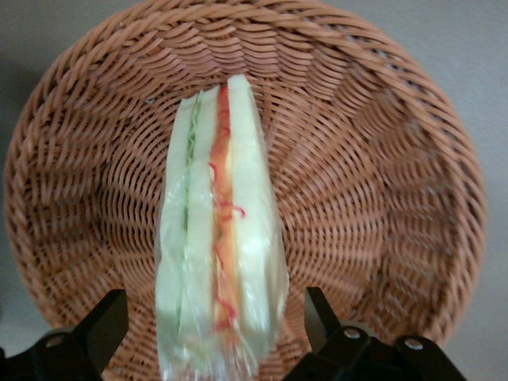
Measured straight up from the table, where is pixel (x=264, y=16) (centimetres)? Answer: 5.5 cm.
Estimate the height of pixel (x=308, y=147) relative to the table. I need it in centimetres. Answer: 1.9 cm.
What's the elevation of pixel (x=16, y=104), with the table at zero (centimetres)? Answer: 0.0 cm.
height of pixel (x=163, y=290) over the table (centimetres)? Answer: 11.3 cm.
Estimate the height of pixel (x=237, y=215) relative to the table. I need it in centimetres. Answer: 9.6 cm.
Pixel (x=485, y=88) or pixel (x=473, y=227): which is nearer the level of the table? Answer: Pixel (x=485, y=88).
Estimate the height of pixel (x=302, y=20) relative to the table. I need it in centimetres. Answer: 5.6 cm.
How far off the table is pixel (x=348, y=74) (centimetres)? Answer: 4.1 cm.
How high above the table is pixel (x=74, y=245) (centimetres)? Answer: 2.9 cm.
